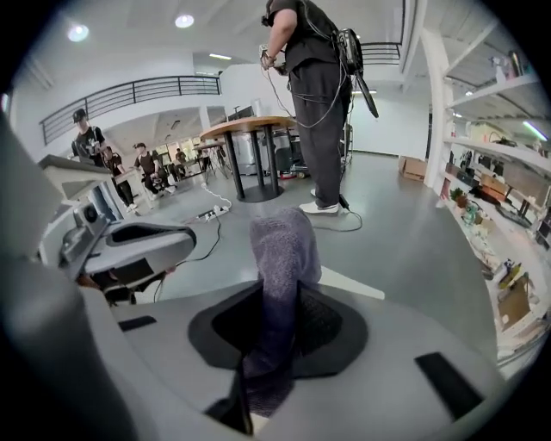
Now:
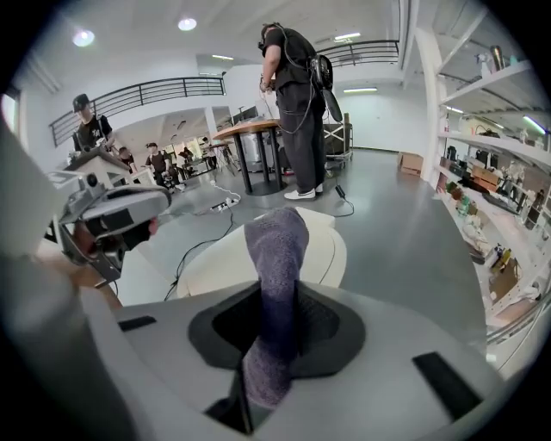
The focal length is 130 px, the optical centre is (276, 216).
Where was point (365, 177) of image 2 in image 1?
[368, 183]
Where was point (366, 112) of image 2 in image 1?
[365, 114]
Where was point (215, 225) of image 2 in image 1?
[201, 237]
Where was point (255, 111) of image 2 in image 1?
[250, 111]
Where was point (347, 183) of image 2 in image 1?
[346, 187]
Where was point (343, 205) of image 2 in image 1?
[348, 216]
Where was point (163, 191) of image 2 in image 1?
moved
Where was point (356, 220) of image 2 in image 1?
[366, 236]
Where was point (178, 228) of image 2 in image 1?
hidden
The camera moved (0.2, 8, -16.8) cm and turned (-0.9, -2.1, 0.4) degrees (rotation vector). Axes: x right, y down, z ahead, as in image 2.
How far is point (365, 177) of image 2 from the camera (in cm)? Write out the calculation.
In image 1: (368, 183)
Lens distortion: too large to triangulate
Estimated depth: about 155.3 cm
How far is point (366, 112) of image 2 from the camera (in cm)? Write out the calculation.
In image 1: (365, 114)
Lens distortion: too large to triangulate
Estimated depth: about 327.7 cm
